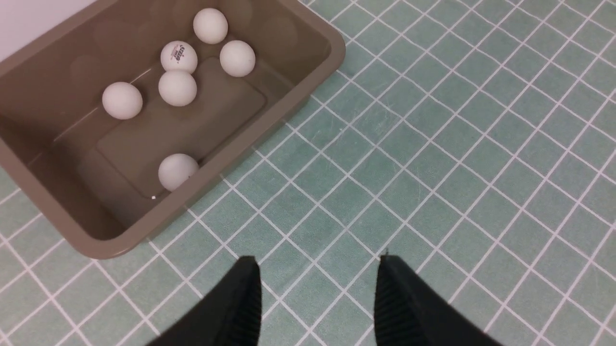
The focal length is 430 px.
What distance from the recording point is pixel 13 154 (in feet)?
1.193

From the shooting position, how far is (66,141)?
46.4 cm

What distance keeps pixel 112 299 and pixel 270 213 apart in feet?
0.544

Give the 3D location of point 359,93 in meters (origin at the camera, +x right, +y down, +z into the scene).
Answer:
(0.058, -0.099, 0.506)

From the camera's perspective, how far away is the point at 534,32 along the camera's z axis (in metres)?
0.554

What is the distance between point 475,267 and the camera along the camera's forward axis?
424 millimetres

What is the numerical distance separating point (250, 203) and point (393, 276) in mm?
353

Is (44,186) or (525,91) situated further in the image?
(525,91)

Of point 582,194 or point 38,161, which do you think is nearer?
point 38,161

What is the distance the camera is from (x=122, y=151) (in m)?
0.460

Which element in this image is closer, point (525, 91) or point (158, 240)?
point (158, 240)

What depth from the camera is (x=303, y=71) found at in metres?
0.472

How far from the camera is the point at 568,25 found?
56.1 centimetres

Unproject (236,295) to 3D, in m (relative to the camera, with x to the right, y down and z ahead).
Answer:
(-0.015, 0.025, 0.091)

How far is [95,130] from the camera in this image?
0.471 m

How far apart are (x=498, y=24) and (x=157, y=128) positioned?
439 mm

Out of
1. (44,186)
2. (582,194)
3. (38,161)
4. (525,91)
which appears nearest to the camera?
(44,186)

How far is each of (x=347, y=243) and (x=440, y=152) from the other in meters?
0.148

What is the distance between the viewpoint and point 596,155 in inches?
18.89

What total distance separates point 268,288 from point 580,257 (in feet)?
1.011

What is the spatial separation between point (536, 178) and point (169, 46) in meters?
0.420

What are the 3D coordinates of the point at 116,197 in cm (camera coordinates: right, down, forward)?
(-19.5, 1.9, 43.9)

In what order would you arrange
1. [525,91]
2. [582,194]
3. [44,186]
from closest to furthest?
[44,186] → [582,194] → [525,91]
